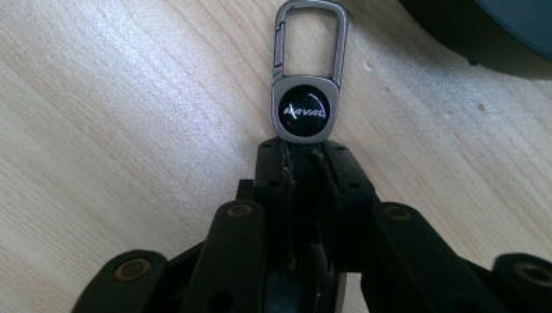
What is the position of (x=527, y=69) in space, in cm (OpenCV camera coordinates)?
(6.7, -2.3, 8.0)

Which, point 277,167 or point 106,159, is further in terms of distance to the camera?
point 106,159

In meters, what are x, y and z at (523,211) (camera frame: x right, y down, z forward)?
(0.091, 0.020, 0.112)

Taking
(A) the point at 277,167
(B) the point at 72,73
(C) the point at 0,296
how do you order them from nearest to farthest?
(A) the point at 277,167, (B) the point at 72,73, (C) the point at 0,296

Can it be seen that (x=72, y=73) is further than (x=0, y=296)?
No

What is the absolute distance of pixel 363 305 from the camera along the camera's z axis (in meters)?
0.118

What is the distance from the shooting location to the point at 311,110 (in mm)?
82

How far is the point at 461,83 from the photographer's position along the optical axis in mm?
99

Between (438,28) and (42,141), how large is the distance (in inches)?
5.28

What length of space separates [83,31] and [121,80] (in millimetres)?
18

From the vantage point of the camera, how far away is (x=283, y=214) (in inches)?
2.89

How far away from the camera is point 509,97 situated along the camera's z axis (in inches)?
3.94

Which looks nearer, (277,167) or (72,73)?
(277,167)

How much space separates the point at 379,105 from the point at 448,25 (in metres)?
0.030

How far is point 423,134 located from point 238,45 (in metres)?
0.069

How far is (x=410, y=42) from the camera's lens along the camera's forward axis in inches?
3.77

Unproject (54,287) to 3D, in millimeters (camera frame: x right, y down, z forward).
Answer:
(-92, 54, 125)

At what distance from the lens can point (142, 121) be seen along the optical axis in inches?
4.12

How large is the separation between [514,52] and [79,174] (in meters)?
0.138

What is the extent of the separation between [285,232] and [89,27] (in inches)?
3.49

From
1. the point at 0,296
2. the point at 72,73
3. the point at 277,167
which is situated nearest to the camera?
the point at 277,167

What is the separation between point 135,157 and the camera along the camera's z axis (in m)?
0.108

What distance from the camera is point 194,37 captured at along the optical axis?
3.80 inches
